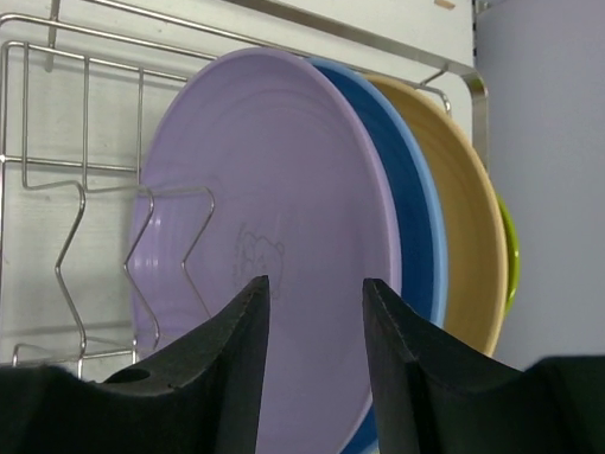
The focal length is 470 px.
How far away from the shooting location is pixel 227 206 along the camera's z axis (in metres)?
0.242

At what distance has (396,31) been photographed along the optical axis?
1.414 ft

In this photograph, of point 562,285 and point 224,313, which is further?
point 562,285

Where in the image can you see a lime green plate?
(510, 254)

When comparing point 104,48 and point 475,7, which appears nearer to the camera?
point 104,48

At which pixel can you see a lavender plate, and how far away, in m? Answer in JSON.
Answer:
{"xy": [280, 200], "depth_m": 0.215}

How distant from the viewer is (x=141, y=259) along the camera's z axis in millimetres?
269

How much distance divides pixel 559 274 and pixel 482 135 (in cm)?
22.4

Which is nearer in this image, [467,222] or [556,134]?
[467,222]

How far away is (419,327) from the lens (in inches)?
3.88

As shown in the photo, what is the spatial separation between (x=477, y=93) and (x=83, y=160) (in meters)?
0.269

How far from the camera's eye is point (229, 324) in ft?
0.336

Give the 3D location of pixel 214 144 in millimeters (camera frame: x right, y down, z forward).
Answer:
(-46, -43, 243)

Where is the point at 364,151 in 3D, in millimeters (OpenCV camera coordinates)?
(22, -27, 166)

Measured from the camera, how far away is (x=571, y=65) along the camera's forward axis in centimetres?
45.9

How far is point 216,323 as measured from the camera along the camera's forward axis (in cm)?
10.4

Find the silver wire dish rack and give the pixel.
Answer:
(7, 70)

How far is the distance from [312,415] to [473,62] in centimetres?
49.2

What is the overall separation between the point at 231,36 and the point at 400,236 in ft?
0.698

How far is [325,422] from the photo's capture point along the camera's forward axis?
0.175 meters
